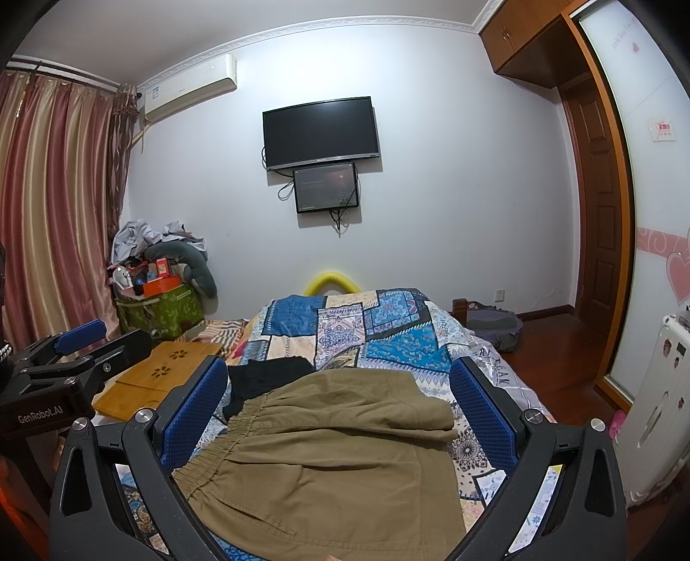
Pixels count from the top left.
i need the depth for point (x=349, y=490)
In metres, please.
0.246 m.
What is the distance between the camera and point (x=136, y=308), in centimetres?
142.8 cm.
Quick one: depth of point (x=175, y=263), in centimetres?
159.8 cm.
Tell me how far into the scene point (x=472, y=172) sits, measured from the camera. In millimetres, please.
1551 mm.
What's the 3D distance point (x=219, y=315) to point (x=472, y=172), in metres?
2.135 m.
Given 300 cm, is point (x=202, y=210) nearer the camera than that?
Yes.
